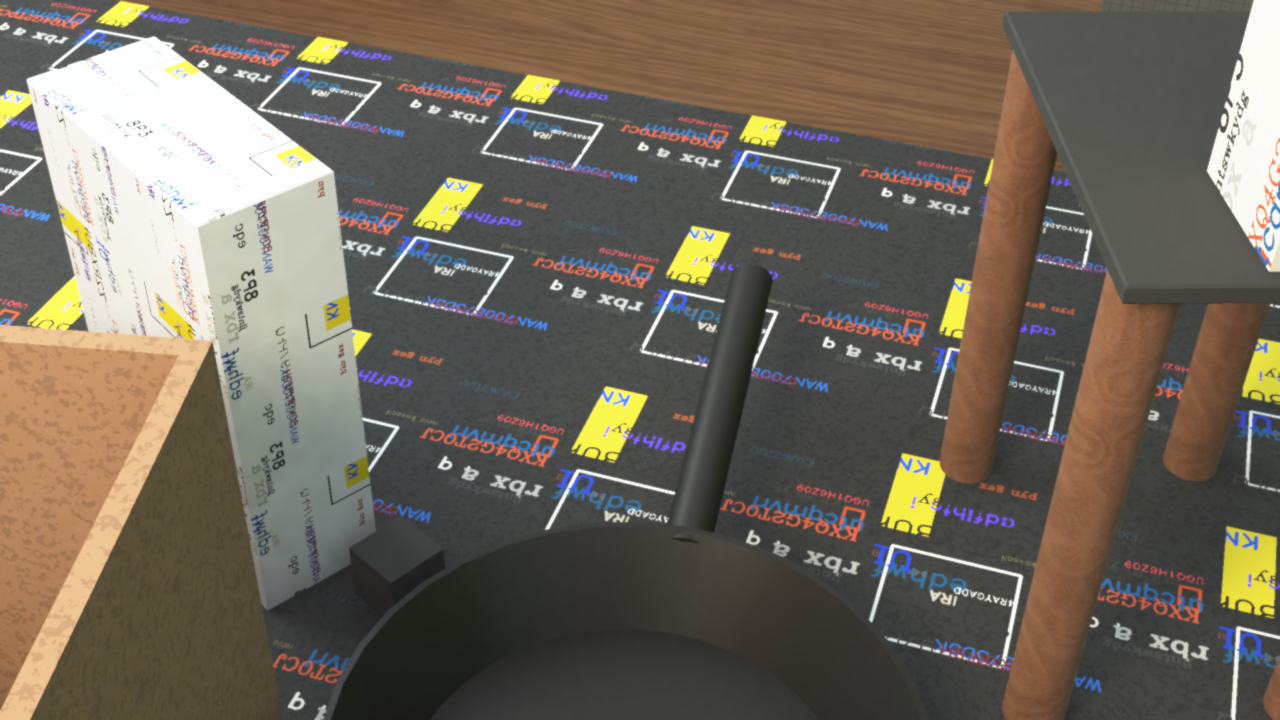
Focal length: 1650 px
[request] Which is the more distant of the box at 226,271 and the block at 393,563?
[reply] the block
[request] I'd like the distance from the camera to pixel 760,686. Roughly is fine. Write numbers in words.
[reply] seventy-two centimetres
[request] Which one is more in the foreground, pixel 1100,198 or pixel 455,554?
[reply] pixel 1100,198
